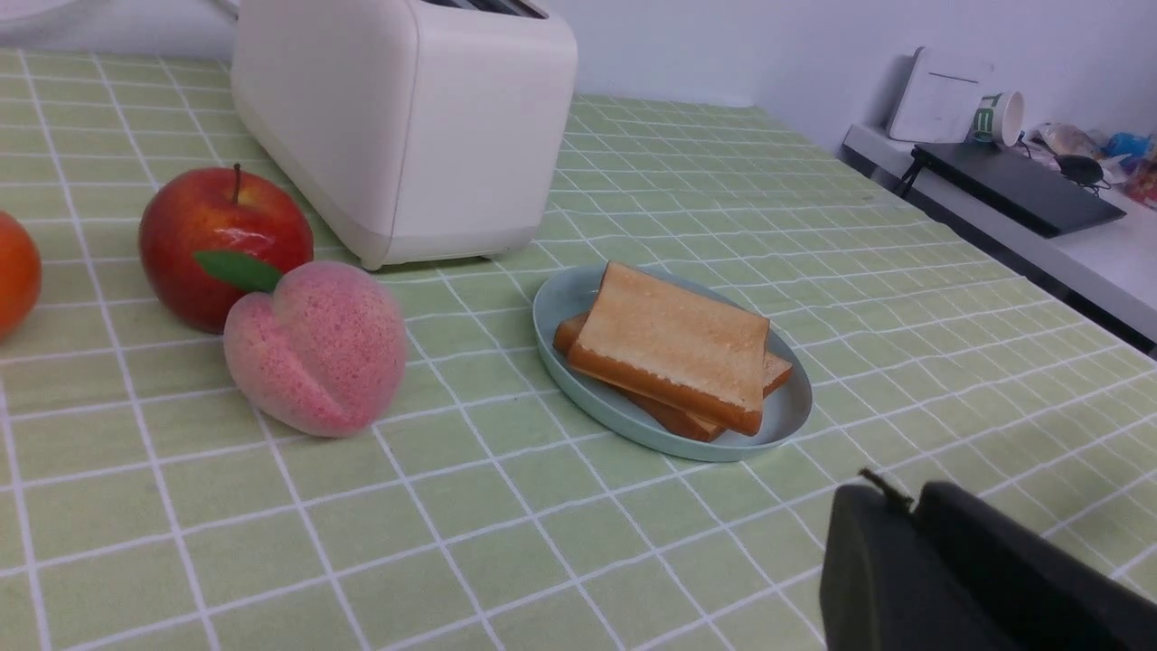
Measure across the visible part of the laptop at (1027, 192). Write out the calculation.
Physical size ≈ 24.5 cm
Endpoints: (938, 144), (1090, 226)
Size in the image = √((1090 − 938)² + (226 − 144)²) = 173 px
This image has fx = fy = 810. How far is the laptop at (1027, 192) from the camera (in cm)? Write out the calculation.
Depth = focal length × physical size / size in the image = 810 × 24.5 / 173 = 114.7 cm
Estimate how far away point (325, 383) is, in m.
0.354
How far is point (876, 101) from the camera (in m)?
1.249
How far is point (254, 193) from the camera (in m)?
0.406
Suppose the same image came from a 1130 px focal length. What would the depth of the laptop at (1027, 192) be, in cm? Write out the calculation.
Depth = focal length × physical size / size in the image = 1130 × 24.5 / 173 = 160.0 cm
